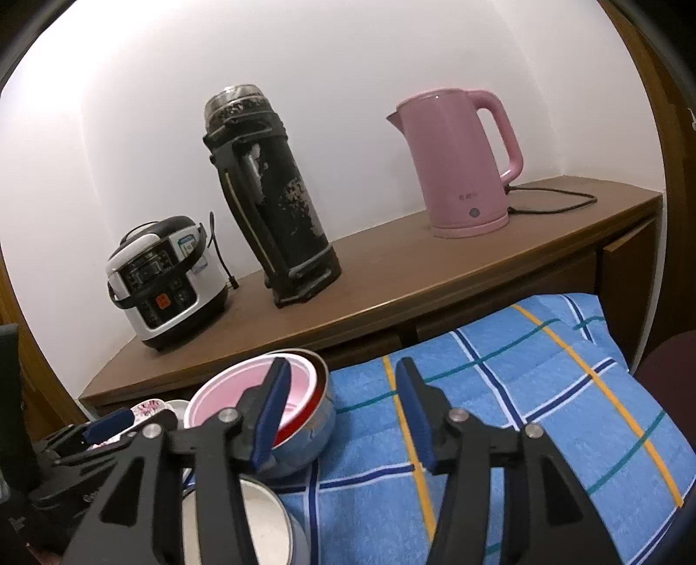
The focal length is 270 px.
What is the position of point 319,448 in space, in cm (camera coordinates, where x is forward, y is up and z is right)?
(16.6, -10.7, -1.4)

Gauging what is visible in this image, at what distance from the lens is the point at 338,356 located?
30.2 centimetres

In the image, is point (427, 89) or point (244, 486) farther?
point (427, 89)

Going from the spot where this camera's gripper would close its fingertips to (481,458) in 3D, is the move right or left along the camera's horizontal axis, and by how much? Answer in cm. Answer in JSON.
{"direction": "right", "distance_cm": 3.8}

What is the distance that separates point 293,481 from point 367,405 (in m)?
0.092

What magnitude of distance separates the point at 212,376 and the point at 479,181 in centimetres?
46.0

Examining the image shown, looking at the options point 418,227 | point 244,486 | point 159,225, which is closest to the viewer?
point 244,486

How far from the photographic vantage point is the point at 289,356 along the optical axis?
232mm

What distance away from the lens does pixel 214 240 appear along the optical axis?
47.8 cm

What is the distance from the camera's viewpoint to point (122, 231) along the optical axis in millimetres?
606

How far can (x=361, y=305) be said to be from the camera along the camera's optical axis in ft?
0.962

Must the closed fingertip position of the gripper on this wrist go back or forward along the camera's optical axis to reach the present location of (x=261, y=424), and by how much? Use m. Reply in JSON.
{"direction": "back", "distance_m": 0.053}

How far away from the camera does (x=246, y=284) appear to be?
0.584 metres

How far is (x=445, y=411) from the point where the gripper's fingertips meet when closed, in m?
0.061

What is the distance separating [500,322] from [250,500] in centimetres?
27.7

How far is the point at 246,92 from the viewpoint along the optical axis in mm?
273

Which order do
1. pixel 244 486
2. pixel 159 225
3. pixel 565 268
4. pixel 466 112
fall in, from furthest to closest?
pixel 159 225
pixel 466 112
pixel 565 268
pixel 244 486

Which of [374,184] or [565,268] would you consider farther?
[374,184]

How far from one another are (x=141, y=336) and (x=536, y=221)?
684 millimetres

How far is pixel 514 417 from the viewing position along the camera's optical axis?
149 millimetres

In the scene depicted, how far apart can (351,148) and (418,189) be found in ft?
0.634

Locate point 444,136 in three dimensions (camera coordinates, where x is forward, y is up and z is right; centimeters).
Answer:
(31.0, 23.0, 15.0)

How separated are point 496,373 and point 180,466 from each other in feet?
0.737

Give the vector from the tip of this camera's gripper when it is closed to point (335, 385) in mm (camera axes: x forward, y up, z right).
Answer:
(129, -53, -5)

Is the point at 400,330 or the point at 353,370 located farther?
the point at 400,330

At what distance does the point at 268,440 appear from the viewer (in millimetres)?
78

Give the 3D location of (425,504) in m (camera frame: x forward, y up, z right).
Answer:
(0.122, -0.129, 0.053)
